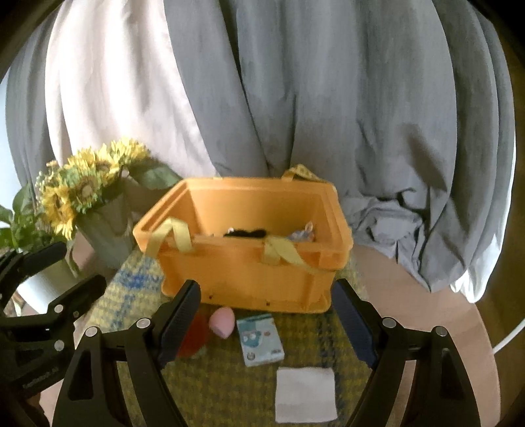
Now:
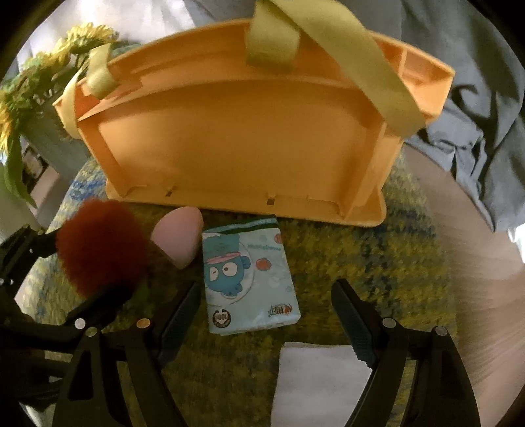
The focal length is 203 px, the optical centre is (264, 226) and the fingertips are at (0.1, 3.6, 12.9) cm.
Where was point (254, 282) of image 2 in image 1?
[263, 341]
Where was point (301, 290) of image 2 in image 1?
[285, 345]
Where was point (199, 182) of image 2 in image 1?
[229, 293]
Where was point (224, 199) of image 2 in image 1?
[243, 302]
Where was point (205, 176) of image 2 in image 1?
[233, 291]
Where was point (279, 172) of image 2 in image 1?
[272, 291]
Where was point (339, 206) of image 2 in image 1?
[303, 304]
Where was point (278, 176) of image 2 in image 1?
[271, 292]
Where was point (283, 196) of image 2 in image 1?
[274, 301]
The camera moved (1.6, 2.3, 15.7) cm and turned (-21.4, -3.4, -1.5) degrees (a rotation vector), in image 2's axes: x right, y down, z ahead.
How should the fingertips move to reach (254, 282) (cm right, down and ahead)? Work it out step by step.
Match in image 1: (263, 341)
Lens distortion: too large to triangulate
Estimated depth ≈ 10.7 cm
Right of the camera = (x - centre x) × depth / focal length = (254 - 264) × 10.7 / 203 = -0.5 cm
Down from the camera = (y - centre y) × depth / focal length = (282 - 226) × 10.7 / 203 = 3.0 cm
From the fingertips = (right, down, depth) - fingertips = (-0.5, 3.0, 10.7) - (0.1, 3.6, 12.9) = (-0.6, -0.6, -2.2) cm
Is that point where the fingertips would close? maybe
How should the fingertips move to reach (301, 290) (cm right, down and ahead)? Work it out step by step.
Match in image 1: (285, 345)
Lens distortion: too large to triangulate
Estimated depth ≈ 13.1 cm
Right of the camera ≈ 2.5 cm
Down from the camera ≈ 4.3 cm
From the fingertips = (right, down, depth) - fingertips = (2.5, 4.3, 13.1) - (0.1, 3.6, 12.9) = (2.4, 0.7, 0.2) cm
Is that point where the fingertips would close? maybe
